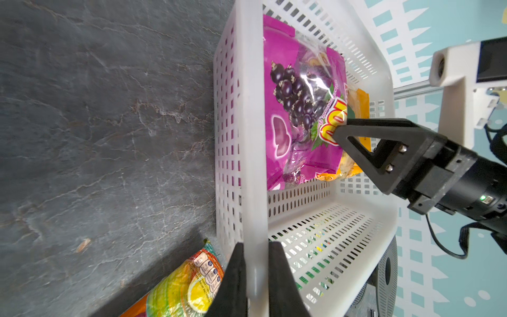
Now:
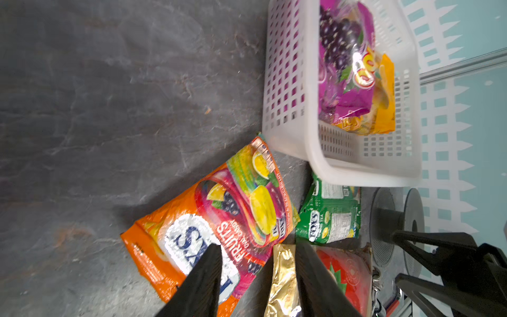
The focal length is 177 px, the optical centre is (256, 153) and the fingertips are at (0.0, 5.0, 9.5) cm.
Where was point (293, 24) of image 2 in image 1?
[230, 102]
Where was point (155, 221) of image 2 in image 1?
out of view
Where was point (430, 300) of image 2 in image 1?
out of view
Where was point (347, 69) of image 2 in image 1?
[314, 126]
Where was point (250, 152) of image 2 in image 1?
[188, 277]
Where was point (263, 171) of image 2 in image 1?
[202, 304]
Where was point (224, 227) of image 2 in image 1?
out of view
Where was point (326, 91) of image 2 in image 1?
[289, 160]
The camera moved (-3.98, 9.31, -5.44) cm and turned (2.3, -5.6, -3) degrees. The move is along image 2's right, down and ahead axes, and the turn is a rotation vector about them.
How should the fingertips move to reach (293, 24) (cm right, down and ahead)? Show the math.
Match in image 1: (230, 102)
Lens distortion: small
Corrected for the turn = (230, 102) rotated by (-2.3, 5.6, 3) degrees = (250, 109)
Shift in y = 109 - 24 = 85 px
Pixels from centre = 109 - 153 = -44 px
Depth = (focal length · move down - pixels from centre · move ahead) / shift = (177 · 9.31 - (-44) · (-5.44)) / 85 = (1647.87 - 239.36) / 85 = 1408.51 / 85 = 16.6 cm
Right of the camera ≈ 3.5 cm
Down from the camera ≈ -11.3 cm
From the fingertips = (right, down, depth) - fingertips = (3.5, -11.3, 16.6) - (0.0, 5.0, 9.5) = (3.5, -16.3, 7.1) cm
Would closing now pinch that exact spot? no
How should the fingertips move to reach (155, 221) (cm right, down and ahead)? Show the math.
Match in image 1: out of view, so can't triangulate
Estimated depth ≈ 14.6 cm
Right of the camera ≈ -8.3 cm
Down from the camera ≈ 5.2 cm
From the fingertips = (right, down, depth) - fingertips = (-8.3, 5.2, 14.6) - (0.0, 5.0, 9.5) = (-8.3, 0.2, 5.1) cm
Would closing now pinch that exact spot? no
